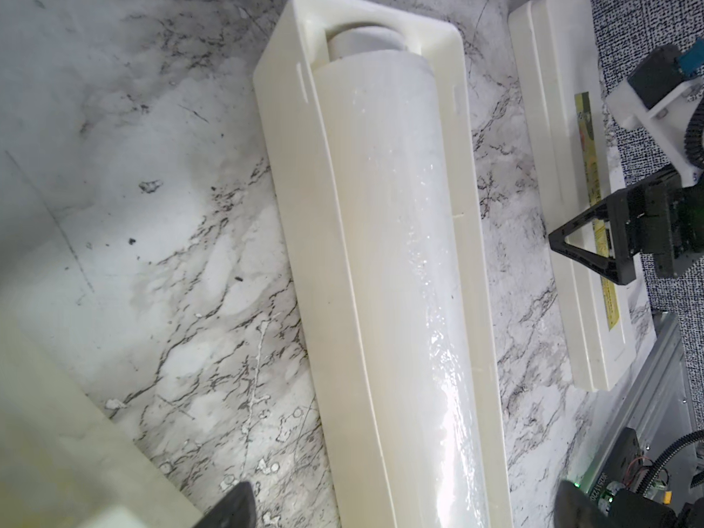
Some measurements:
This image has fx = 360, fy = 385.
Query: How far does the hand have to reach forward to get level with the open dispenser at pixel <313, 245> (cm)?
Result: 9.4
Query: Lateral offset, tool tip to the open dispenser at pixel <313, 245> (cm)? Use signs: + is left.
Result: +3.7
